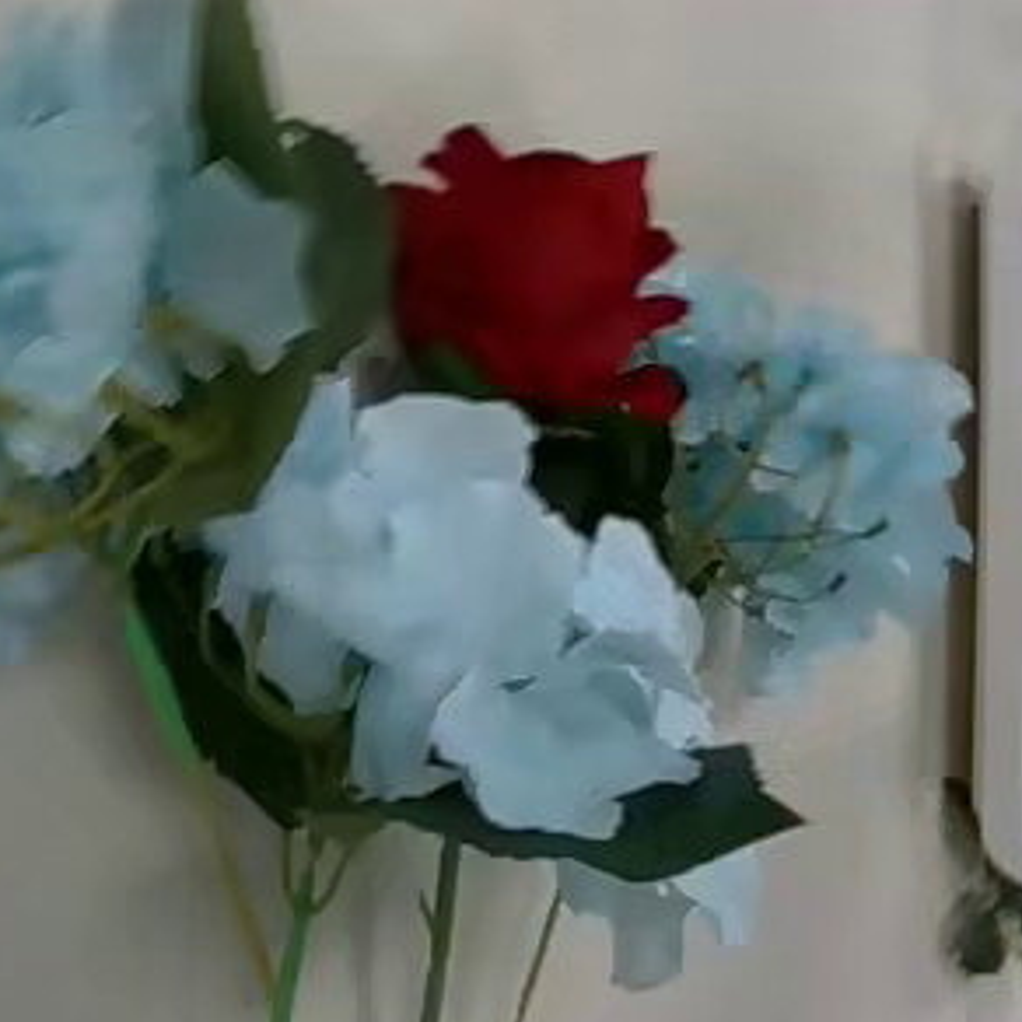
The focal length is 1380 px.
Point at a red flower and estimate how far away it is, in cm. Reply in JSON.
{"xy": [544, 281], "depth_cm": 32.7}
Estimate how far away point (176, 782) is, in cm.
32.4
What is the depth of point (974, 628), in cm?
68.6
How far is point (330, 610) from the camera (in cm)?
23.9
